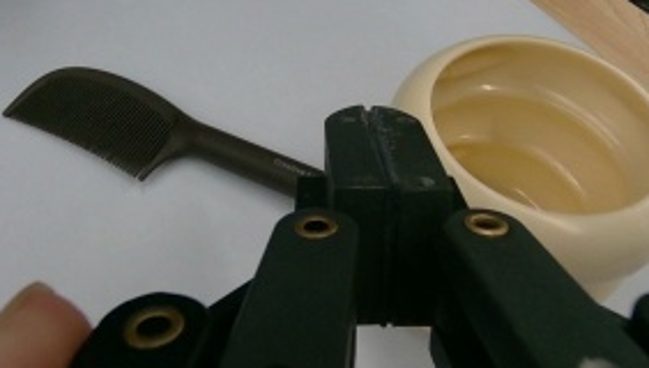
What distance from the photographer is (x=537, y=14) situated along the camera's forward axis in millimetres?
355

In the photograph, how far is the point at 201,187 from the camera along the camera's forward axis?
266 millimetres

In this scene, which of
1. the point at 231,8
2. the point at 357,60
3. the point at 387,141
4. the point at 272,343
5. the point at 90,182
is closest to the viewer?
the point at 272,343

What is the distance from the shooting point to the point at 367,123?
11.0 cm

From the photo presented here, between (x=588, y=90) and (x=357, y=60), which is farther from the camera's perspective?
(x=357, y=60)

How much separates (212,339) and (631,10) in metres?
0.452

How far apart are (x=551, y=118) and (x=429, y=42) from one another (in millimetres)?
148

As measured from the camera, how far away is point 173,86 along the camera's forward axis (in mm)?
307

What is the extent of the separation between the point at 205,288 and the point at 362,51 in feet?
0.606

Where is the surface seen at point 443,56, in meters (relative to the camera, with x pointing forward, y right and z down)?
(0.181, 0.043, -0.047)

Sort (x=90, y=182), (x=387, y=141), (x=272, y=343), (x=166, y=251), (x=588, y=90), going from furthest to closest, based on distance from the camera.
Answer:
(x=90, y=182) > (x=166, y=251) > (x=588, y=90) > (x=387, y=141) > (x=272, y=343)

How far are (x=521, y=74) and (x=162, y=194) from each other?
18.3 cm

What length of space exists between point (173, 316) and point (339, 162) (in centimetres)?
4.0

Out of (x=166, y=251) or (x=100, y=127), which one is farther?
(x=100, y=127)

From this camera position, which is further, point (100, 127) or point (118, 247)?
point (100, 127)

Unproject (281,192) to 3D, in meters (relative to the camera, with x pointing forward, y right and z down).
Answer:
(0.256, -0.022, 0.004)

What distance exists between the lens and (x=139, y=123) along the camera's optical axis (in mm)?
276

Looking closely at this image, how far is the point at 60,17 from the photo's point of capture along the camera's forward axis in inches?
13.44

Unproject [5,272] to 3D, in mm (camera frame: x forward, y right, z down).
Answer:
(237, -149, 41)

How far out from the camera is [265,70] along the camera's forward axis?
0.317 m

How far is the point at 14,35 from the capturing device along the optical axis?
32.9cm

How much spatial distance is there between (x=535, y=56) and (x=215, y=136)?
160mm

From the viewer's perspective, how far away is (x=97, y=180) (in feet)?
0.874
